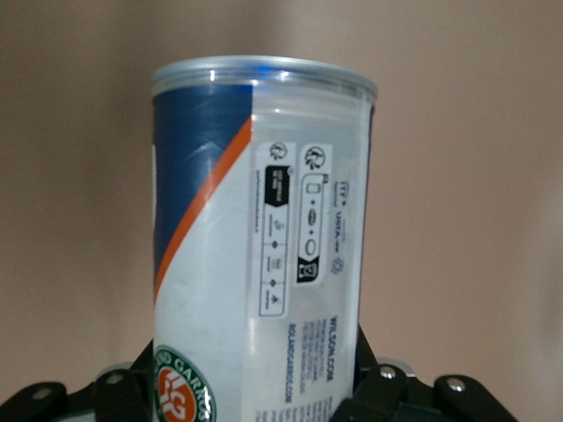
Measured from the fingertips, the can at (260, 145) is 10.7cm away.
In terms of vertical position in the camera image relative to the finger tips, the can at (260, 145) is further up.
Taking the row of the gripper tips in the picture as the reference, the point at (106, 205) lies above it.
